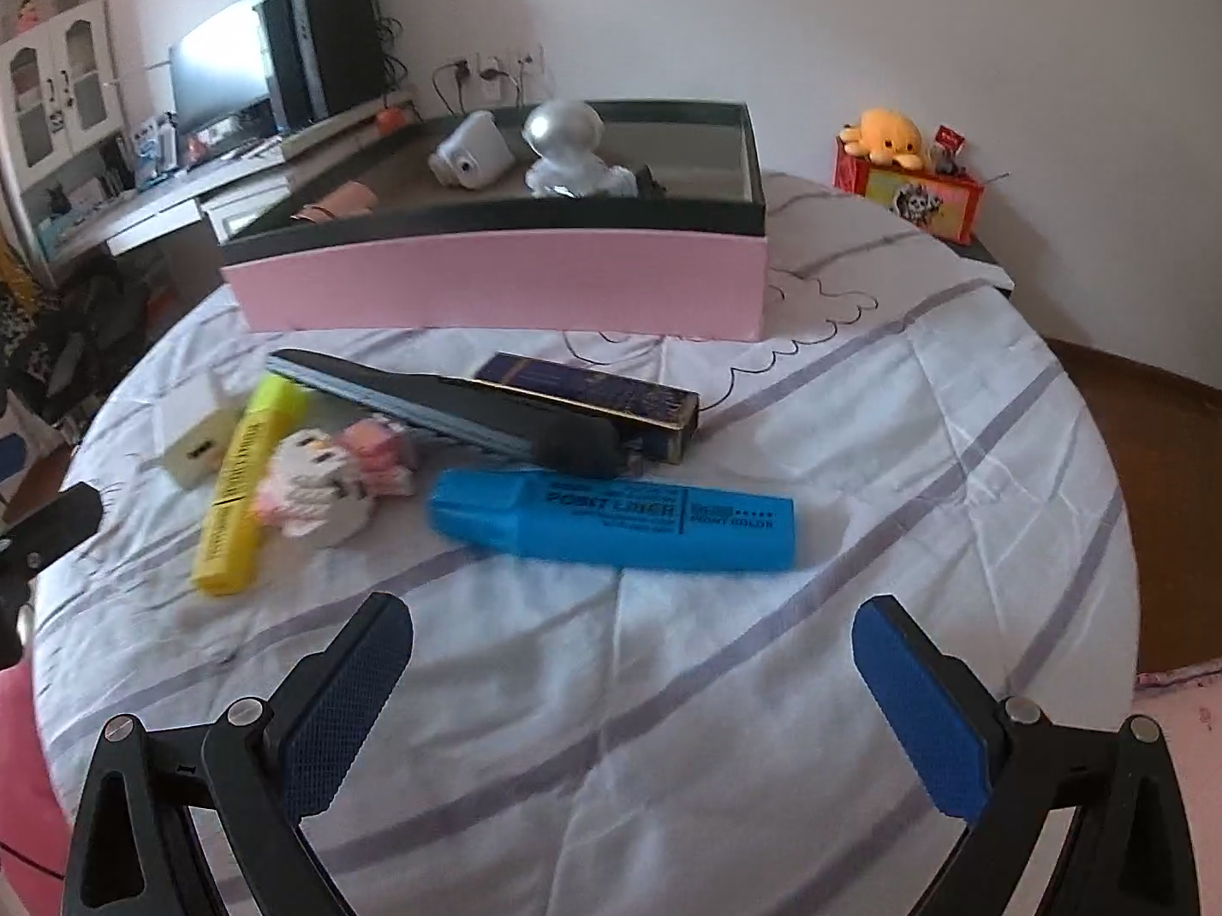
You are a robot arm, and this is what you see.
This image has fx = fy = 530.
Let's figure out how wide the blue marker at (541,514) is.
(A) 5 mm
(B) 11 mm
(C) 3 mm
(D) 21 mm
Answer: D
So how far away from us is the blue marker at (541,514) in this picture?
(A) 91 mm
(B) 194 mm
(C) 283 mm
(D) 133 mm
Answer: D
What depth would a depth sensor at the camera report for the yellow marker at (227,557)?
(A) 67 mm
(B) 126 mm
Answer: B
